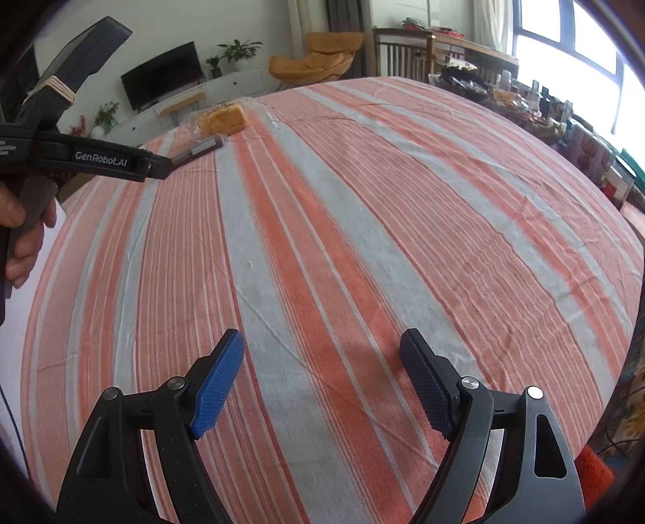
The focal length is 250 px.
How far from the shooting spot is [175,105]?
179.6 cm

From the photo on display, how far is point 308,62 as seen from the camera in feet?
5.355

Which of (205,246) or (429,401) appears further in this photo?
(205,246)

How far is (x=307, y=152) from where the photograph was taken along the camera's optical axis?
0.247 meters

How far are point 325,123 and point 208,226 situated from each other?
217 mm

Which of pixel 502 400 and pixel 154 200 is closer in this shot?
pixel 502 400

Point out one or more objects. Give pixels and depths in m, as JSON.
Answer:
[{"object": "bread", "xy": [222, 119], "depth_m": 0.292}, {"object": "packet", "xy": [200, 150], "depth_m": 0.281}]

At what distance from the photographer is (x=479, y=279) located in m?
0.134

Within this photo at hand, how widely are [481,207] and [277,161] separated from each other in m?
0.204

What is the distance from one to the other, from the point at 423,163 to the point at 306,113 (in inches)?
8.69

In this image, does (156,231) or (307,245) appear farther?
(156,231)

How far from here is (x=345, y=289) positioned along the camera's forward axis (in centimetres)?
14.3

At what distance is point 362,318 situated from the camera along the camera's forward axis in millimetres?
131

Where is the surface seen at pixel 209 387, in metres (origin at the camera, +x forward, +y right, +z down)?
(0.072, -0.038, 0.041)

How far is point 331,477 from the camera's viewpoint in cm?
8.2

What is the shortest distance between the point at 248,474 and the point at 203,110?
16.28 inches

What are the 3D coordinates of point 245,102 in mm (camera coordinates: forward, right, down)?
(305, -111, -249)

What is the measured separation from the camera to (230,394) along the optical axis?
4.36 inches
